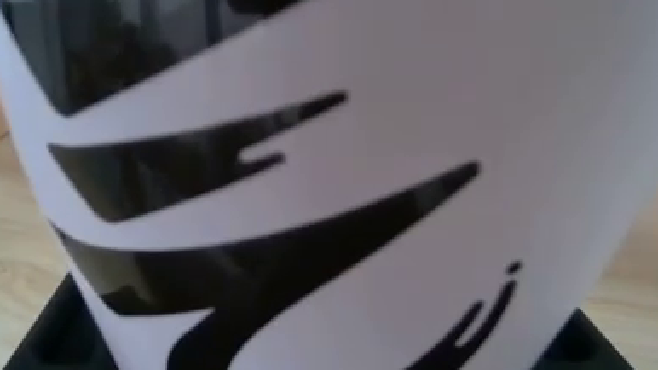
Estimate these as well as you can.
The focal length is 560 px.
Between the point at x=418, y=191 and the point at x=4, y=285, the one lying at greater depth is the point at x=4, y=285.
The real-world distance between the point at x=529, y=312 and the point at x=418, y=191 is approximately 0.024m.
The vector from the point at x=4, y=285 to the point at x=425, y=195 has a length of 0.374m.
